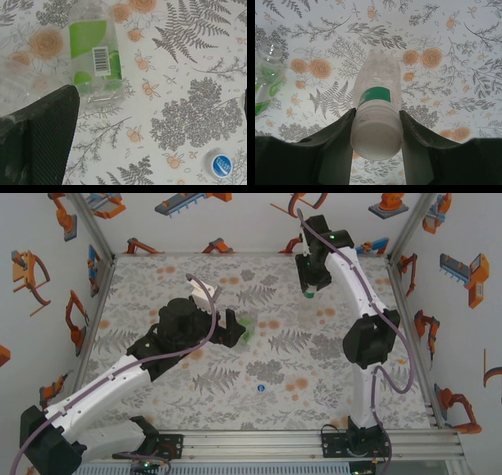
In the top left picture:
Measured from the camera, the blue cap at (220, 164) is 360 millimetres away.
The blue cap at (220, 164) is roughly 28 millimetres across.
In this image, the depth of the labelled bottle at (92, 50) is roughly 325 millimetres.
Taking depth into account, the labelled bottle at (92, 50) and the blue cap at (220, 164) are 209 millimetres apart.
